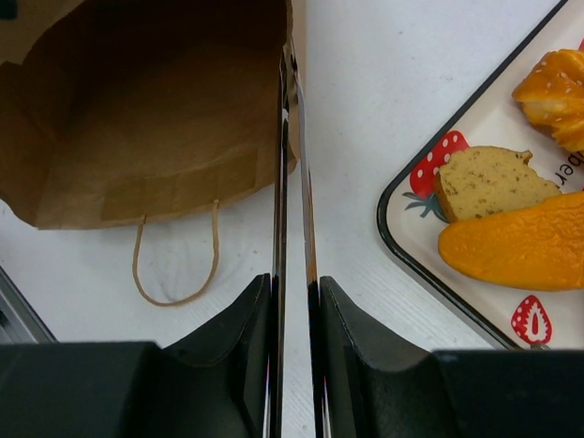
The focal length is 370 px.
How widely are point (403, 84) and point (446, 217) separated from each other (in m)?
0.144

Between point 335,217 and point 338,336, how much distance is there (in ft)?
0.817

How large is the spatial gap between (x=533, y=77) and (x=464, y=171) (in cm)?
10.4

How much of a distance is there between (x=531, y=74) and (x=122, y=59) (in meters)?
0.393

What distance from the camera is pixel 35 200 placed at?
0.326 metres

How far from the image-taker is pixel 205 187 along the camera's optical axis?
329 millimetres

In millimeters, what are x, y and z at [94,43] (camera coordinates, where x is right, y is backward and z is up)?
(-208, -390, 185)

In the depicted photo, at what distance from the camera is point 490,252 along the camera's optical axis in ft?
0.839

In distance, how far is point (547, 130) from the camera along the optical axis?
0.323 metres

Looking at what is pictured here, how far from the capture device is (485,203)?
0.970ft

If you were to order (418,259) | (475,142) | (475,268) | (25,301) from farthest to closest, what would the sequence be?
(25,301) → (475,142) → (418,259) → (475,268)

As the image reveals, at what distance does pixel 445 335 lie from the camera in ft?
0.973

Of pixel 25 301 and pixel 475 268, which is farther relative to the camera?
pixel 25 301

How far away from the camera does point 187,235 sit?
14.05 inches

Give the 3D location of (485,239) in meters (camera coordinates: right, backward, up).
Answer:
(0.136, -0.256, -0.015)

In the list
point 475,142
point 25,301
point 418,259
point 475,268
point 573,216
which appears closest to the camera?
point 573,216

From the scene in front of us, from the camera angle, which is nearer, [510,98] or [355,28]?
[510,98]

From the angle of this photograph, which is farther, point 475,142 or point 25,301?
point 25,301

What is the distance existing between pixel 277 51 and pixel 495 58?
216mm

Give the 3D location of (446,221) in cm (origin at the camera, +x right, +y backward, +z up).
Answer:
(13.5, -32.0, -0.2)

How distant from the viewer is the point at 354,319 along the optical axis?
9.7 centimetres

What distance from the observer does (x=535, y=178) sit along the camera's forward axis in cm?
29.5

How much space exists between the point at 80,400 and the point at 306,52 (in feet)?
1.361
